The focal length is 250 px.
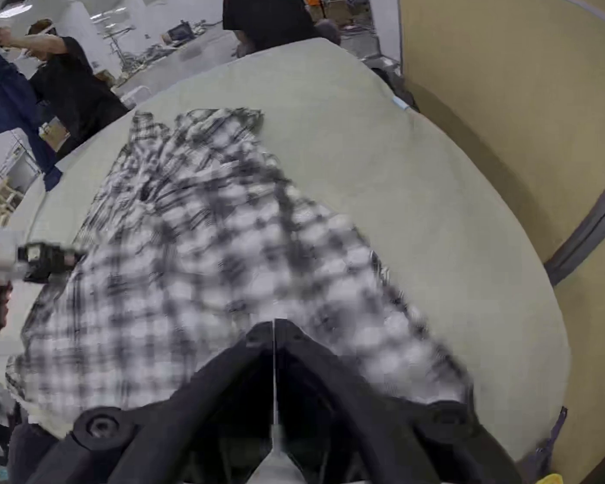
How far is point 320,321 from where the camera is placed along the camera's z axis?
0.639 feet

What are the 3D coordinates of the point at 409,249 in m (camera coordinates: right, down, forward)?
(0.102, 0.009, 0.221)

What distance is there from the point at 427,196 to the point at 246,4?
4.412 ft

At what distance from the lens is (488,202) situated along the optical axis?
22.7 centimetres

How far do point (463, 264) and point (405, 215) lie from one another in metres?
0.078

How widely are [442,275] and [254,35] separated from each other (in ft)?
4.469

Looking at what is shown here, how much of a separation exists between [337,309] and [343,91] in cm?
43.2

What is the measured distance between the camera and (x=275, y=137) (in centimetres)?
38.0

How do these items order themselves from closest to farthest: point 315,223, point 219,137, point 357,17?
point 315,223
point 219,137
point 357,17

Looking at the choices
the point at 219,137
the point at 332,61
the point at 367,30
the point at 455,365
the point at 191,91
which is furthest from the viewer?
the point at 367,30

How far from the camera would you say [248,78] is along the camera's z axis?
601mm

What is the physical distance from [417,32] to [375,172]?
844 millimetres

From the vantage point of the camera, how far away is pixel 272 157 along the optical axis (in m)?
0.339

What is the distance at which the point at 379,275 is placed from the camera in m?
0.211

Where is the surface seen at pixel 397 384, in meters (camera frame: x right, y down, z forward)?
(0.072, 0.106, 0.156)

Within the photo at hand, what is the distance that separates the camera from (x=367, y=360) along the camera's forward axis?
17.1cm

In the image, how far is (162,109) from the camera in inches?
25.73

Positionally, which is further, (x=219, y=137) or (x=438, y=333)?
(x=219, y=137)

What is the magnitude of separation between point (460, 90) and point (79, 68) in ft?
5.722

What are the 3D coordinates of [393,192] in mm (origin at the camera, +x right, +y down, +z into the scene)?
(104, -54, 264)

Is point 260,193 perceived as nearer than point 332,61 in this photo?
Yes

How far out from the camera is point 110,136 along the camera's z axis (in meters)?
0.694

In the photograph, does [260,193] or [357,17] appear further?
[357,17]
